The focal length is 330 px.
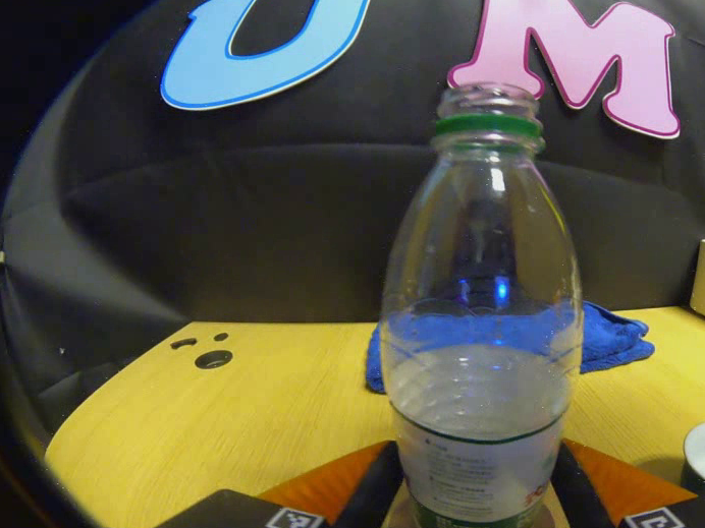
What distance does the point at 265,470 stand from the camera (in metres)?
0.192

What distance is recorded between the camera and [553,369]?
7.5 centimetres

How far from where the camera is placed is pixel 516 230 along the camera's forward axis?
0.077 m

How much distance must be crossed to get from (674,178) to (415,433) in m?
0.544

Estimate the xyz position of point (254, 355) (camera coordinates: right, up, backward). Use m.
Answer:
(-0.130, -0.120, -0.388)

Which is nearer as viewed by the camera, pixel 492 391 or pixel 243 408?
pixel 492 391

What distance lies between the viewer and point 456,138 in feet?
0.280

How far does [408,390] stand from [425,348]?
0.056ft

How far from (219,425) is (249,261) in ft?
0.827

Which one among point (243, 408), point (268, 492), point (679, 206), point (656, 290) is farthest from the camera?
point (656, 290)

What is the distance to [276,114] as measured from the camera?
1.167 ft

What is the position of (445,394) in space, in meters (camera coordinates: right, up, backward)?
(0.024, -0.041, -0.082)

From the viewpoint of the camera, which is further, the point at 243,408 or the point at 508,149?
the point at 243,408

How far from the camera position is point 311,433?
0.235 meters

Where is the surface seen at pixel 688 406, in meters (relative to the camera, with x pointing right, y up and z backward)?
(0.291, -0.149, -0.154)

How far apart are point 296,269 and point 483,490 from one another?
385 millimetres

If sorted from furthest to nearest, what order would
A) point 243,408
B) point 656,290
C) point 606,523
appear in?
point 656,290 > point 243,408 > point 606,523

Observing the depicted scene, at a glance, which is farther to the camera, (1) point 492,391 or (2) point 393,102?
(2) point 393,102

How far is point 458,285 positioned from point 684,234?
0.566m

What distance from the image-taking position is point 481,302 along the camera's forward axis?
0.258ft

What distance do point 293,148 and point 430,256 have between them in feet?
1.112

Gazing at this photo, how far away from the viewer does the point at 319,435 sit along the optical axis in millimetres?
232

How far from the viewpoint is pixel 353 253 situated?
1.366 ft
